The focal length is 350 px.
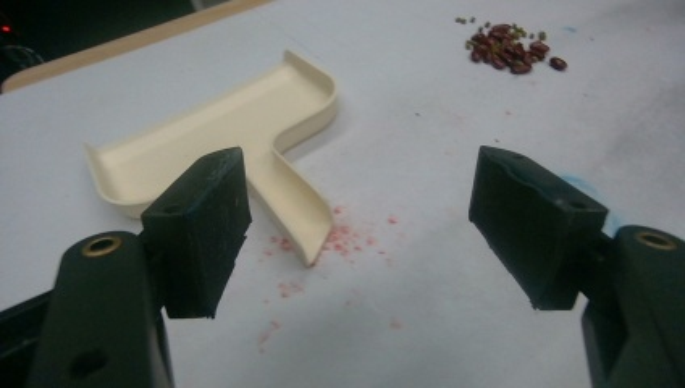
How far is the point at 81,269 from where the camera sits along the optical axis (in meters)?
0.061

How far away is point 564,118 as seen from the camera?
0.786 ft

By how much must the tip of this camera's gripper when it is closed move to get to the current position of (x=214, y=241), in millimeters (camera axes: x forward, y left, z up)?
(-28, 34, -15)

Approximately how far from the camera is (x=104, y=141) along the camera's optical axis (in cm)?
27.2

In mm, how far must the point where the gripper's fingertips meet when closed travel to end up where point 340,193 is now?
108

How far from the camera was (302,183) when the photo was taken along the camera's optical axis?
220 millimetres

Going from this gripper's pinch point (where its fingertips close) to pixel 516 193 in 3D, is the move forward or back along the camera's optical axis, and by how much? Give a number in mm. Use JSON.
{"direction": "back", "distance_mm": 21}

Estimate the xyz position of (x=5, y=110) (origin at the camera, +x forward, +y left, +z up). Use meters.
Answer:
(0.311, 0.300, 0.074)

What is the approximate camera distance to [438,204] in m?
0.203

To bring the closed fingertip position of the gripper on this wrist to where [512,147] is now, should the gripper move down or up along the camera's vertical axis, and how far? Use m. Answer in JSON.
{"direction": "up", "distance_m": 0.025}

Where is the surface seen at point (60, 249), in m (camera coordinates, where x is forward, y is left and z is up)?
(0.209, 0.169, -0.033)

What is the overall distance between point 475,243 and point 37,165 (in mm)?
311

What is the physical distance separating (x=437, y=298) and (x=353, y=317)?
4.1 cm

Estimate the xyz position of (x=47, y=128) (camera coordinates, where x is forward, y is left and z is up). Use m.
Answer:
(0.289, 0.245, 0.055)

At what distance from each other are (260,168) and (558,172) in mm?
187

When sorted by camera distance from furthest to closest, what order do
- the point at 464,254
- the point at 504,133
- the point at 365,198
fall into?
the point at 504,133 > the point at 365,198 > the point at 464,254

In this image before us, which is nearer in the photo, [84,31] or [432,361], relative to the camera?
[432,361]

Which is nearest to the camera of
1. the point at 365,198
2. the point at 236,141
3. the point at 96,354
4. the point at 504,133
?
the point at 96,354

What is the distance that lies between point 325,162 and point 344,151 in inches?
0.65

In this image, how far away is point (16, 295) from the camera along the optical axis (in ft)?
0.628

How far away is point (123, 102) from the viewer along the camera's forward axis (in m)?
0.304

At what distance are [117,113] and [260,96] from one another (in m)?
0.123

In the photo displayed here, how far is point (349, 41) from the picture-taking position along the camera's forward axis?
0.336 metres

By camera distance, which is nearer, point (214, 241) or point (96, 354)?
point (96, 354)

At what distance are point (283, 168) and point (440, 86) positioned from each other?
142 millimetres

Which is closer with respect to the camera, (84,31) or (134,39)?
(134,39)

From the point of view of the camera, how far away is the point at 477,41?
1.025 feet
